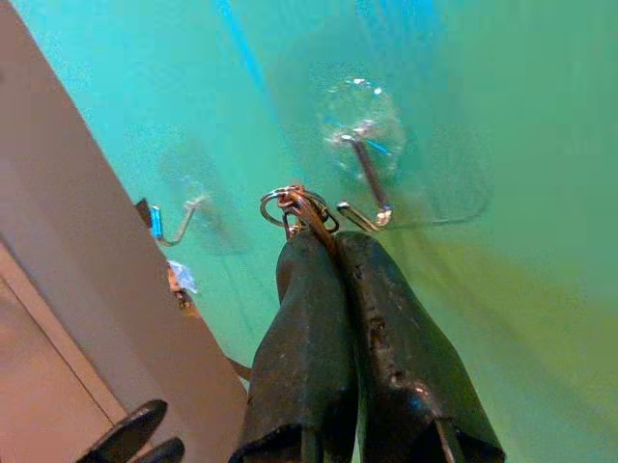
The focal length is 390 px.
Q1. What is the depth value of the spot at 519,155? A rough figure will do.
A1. 0.08 m

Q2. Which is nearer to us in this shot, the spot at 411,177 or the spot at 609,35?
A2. the spot at 609,35

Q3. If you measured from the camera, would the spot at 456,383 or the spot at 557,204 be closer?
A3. the spot at 456,383

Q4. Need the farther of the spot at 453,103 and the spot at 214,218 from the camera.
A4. the spot at 214,218

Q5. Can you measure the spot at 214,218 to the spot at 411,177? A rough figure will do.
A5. 0.12 m

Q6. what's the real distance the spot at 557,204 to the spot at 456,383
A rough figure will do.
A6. 0.05 m

